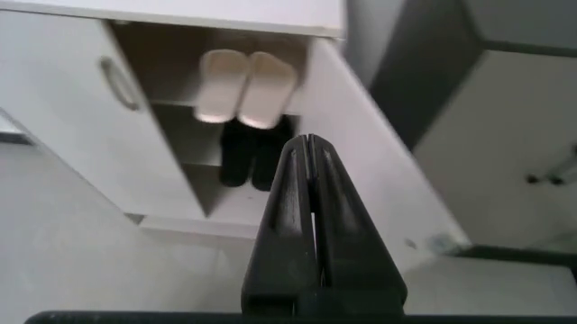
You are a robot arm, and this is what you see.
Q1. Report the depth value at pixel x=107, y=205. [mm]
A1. 1042

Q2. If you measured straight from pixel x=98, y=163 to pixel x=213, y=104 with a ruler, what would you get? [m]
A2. 0.358

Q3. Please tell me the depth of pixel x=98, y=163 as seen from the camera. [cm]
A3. 70.4

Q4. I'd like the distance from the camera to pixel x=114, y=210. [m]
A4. 1.049

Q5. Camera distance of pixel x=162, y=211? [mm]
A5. 914

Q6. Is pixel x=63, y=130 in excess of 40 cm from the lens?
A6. Yes.

